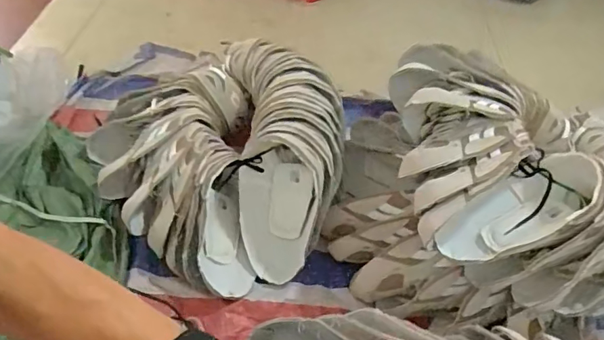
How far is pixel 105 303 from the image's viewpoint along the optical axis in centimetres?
31.7

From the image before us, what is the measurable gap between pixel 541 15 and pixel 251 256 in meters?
1.281

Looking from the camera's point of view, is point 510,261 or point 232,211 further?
point 232,211

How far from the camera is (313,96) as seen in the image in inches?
34.63

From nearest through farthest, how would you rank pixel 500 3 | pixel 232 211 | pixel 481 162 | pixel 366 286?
1. pixel 481 162
2. pixel 366 286
3. pixel 232 211
4. pixel 500 3

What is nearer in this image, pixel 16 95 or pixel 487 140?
pixel 487 140

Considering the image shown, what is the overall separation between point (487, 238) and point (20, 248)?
0.616m

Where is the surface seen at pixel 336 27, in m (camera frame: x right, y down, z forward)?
(0.109, -0.455, 1.540)

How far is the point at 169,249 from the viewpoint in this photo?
2.505 ft

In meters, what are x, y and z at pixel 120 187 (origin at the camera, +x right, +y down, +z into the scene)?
(-0.323, 0.032, 0.857)

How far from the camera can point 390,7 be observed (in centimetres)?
164.8

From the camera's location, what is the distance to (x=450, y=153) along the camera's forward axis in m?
0.693

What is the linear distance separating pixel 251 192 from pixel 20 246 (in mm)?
555

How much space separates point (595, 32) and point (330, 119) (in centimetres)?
111.0

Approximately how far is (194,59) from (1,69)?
42.9cm

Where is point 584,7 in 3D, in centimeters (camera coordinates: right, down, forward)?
(93.3, -53.6, 159.8)

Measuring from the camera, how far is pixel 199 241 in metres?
0.771

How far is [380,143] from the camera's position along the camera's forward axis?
0.927 metres

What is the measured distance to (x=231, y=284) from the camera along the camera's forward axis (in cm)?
79.8

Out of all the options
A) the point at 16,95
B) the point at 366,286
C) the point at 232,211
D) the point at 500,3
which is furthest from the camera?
the point at 500,3

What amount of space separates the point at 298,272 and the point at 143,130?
383 mm

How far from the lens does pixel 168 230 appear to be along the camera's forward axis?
0.786 m

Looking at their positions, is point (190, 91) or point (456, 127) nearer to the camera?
point (456, 127)
